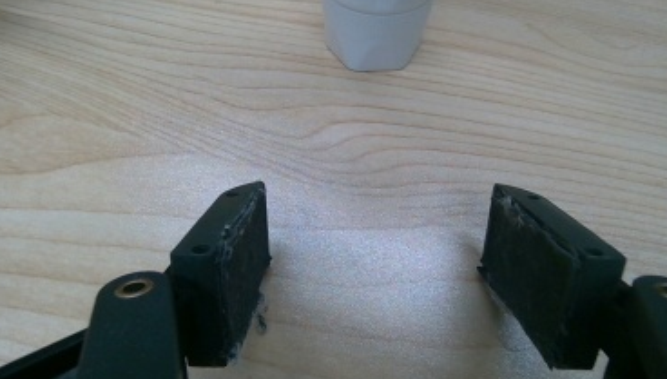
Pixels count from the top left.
Depth estimate for pixel 644,131, please. Tell me briefly.
5.0 inches, roughly.

Give an estimate of the distance between pixel 280,303 and pixel 644,131. Tell me briefly.
Roughly 5.1 inches.

What's the depth to pixel 280,303? Answer in a sentence.
It's roughly 4.0 inches from the lens.

Tell me how far it is between pixel 251,42 and pixel 381,55. Tell me briefly.
approx 2.0 inches

